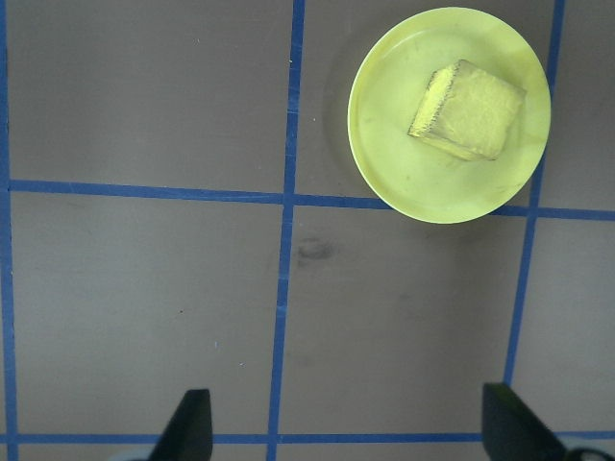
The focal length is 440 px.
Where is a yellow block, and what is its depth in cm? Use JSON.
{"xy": [469, 109], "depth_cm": 34.3}
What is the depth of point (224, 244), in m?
0.41
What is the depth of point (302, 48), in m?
0.39
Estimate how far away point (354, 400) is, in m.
0.44
